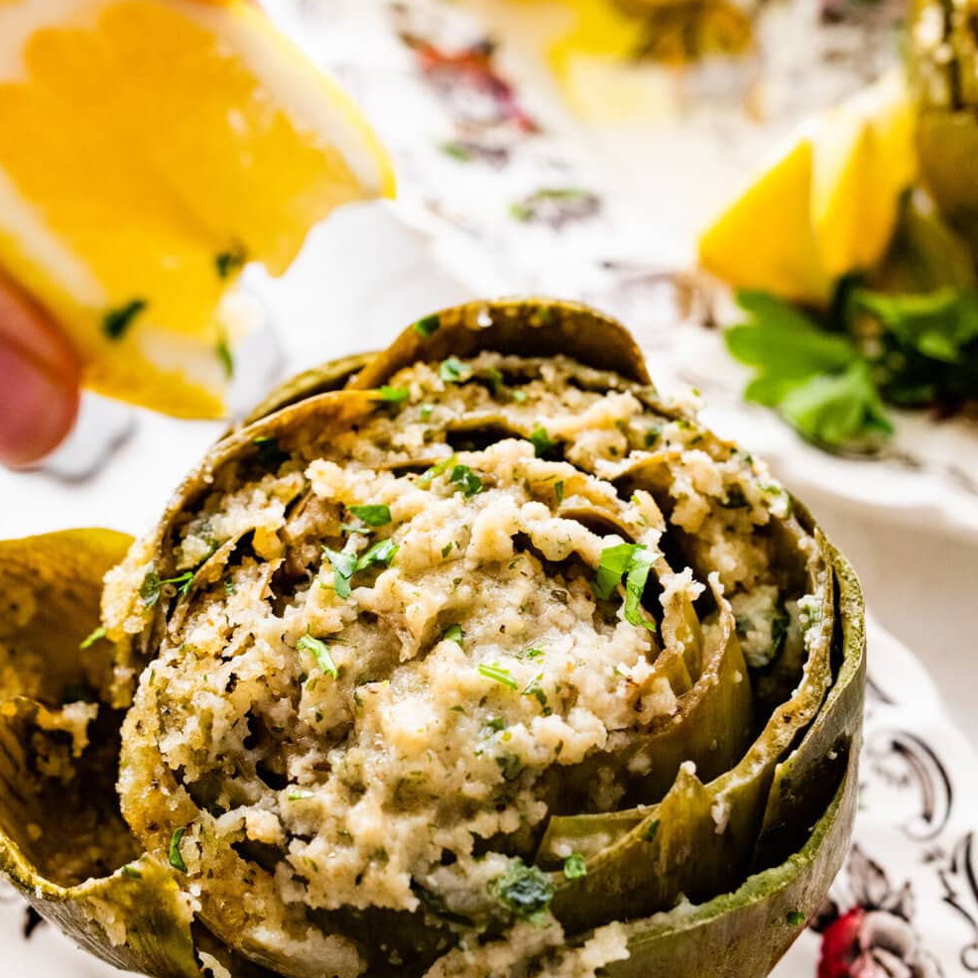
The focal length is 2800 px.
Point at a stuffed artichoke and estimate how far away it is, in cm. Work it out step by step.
Pixel: (418, 734)
Edge pixels: (16, 880), (855, 581)
Apparent size = √((855 - 16)² + (880 - 581)²) = 891 px
Actual size ≈ 8.9 cm
Distance = focal length · actual size / apparent size = 2800 · 8.9 / 891 = 28.0 cm
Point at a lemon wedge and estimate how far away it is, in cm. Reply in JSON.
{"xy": [135, 162], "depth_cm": 31.0}
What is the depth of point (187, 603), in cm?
28.8
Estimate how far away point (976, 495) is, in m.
0.37
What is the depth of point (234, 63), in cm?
30.7
